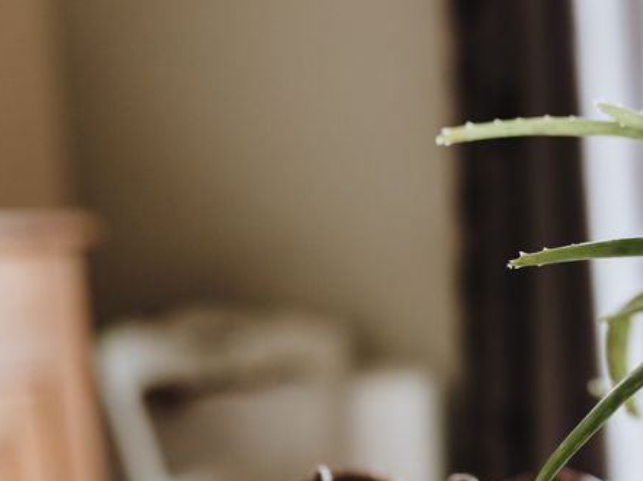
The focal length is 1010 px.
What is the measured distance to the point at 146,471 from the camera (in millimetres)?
1620

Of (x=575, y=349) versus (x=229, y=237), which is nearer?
(x=575, y=349)

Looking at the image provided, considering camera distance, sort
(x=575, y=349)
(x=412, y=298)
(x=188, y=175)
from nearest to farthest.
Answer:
(x=575, y=349) → (x=412, y=298) → (x=188, y=175)

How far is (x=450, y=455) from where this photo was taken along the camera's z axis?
191 centimetres

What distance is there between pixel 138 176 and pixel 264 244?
16.1 inches

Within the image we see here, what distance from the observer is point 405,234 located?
1.98 metres

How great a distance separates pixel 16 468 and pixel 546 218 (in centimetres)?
93

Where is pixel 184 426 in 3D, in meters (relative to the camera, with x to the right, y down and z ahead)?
(-0.25, 0.33, 1.83)

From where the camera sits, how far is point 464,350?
1853 millimetres

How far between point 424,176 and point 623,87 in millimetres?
428

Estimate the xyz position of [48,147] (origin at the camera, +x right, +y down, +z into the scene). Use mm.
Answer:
(-648, -222, 2433)

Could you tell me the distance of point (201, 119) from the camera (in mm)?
2305

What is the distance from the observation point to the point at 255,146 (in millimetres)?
2213

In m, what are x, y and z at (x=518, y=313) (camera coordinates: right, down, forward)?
(0.34, 0.12, 1.72)

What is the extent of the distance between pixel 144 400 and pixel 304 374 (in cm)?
29

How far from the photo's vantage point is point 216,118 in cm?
228

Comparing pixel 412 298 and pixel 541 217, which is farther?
pixel 412 298

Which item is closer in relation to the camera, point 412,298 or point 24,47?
point 412,298

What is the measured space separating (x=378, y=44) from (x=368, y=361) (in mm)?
631

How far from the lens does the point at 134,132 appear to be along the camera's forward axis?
7.95ft

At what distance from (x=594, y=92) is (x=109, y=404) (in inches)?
36.9

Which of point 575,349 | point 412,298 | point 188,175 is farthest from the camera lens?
point 188,175

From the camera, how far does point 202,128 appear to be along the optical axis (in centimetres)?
231
